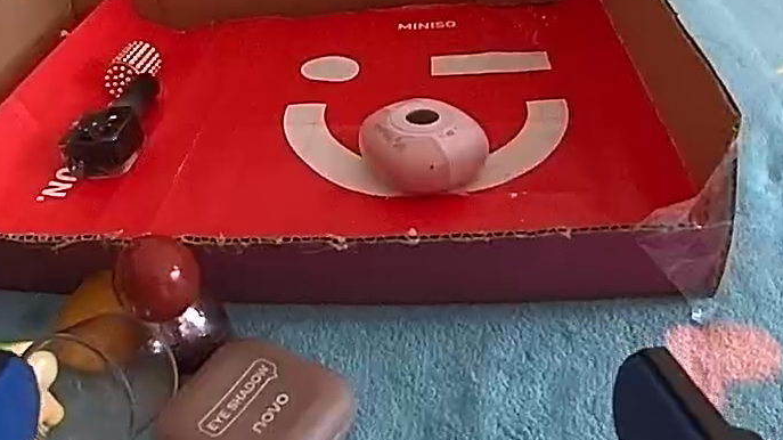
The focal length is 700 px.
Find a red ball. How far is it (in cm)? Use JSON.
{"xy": [153, 276], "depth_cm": 19.4}
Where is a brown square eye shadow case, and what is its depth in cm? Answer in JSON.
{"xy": [254, 425], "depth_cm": 18.0}
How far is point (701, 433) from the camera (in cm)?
7.7
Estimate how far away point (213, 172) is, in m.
0.309
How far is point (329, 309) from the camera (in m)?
0.236
